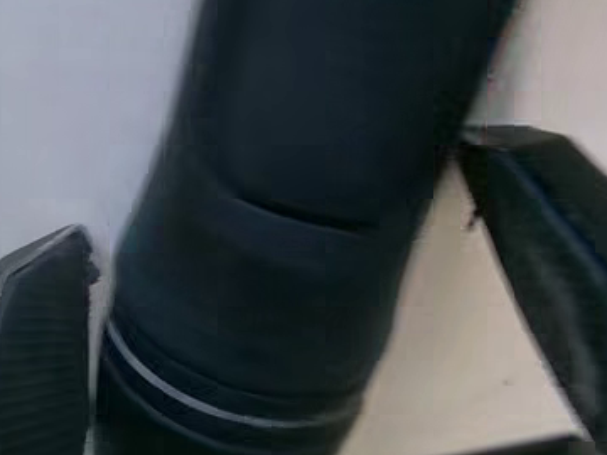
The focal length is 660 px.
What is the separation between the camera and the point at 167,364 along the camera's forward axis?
0.308 feet

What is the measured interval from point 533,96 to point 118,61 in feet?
0.204

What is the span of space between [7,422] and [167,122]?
43 mm

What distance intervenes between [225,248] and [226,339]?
0.53 inches

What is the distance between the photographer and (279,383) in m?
0.095

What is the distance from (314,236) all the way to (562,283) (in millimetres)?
29

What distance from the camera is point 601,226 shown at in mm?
73

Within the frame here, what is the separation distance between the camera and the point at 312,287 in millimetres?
90

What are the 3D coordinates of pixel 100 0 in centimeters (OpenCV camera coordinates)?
(-2.9, -3.2, 8.8)

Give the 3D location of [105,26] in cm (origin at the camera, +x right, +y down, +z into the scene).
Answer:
(-2.8, -2.9, 9.0)

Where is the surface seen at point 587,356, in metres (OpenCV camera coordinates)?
(0.029, 0.013, 0.075)

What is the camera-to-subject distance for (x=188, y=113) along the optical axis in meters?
0.085

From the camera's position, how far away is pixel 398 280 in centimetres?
9.6

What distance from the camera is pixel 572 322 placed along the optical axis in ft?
0.249

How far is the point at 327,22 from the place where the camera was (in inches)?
3.00

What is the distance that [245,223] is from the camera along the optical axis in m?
0.086

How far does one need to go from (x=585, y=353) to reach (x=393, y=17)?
0.137 ft
